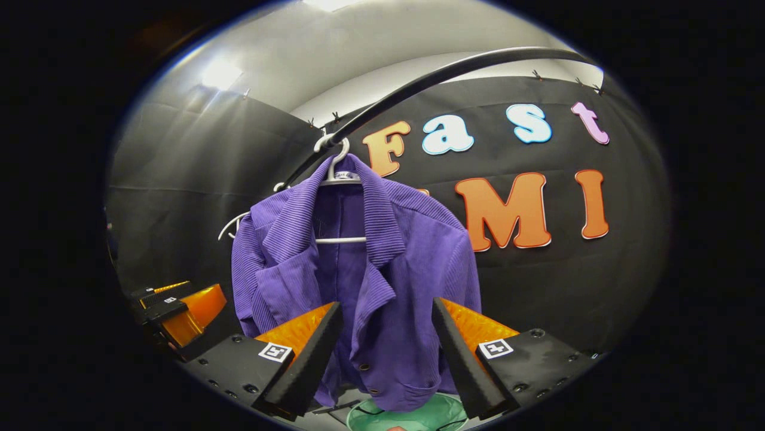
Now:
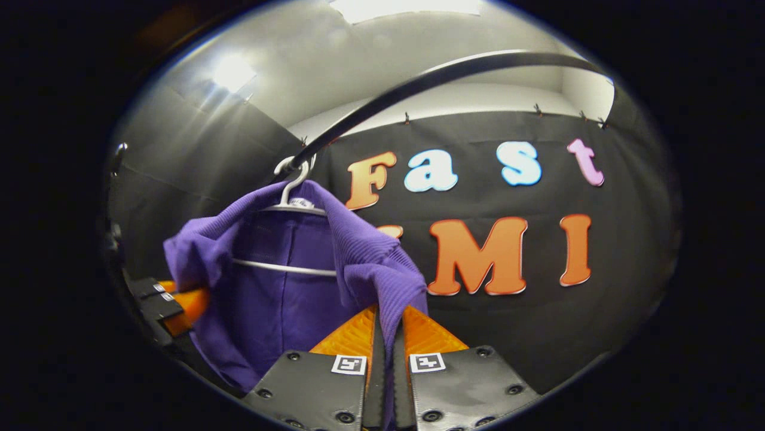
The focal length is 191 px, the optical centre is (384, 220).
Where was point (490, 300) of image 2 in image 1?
[520, 254]
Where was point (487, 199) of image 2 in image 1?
[505, 156]
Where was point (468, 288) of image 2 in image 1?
[498, 243]
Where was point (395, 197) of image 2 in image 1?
[416, 161]
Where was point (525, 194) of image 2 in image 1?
[539, 151]
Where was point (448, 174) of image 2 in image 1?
[464, 136]
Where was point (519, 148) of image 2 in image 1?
[527, 109]
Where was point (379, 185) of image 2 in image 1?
[397, 153]
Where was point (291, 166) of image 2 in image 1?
[332, 142]
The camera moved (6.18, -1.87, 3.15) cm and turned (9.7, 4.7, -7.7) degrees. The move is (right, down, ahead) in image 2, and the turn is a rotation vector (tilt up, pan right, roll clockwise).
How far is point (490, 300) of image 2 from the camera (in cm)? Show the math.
Same point in image 1: (520, 254)
Lens distortion: too large to triangulate
Depth by eye ≈ 61.4 cm
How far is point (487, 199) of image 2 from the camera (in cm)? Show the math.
Same point in image 1: (505, 156)
Lens distortion: too large to triangulate
Depth by eye ≈ 73.6 cm
